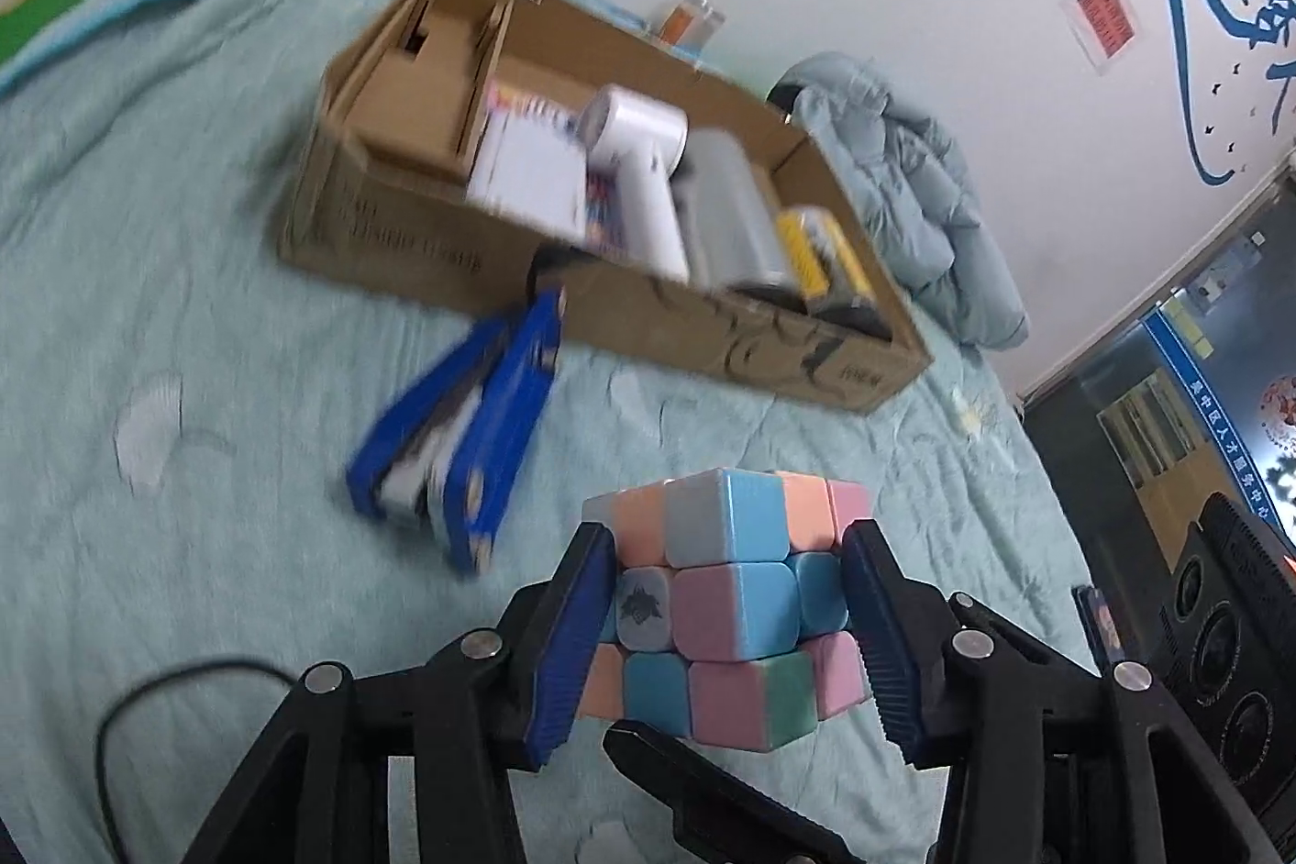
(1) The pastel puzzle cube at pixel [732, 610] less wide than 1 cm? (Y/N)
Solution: N
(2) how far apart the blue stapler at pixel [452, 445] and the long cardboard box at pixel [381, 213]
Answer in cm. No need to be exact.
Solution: approx. 11 cm
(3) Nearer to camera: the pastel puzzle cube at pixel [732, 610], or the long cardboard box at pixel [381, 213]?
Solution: the pastel puzzle cube
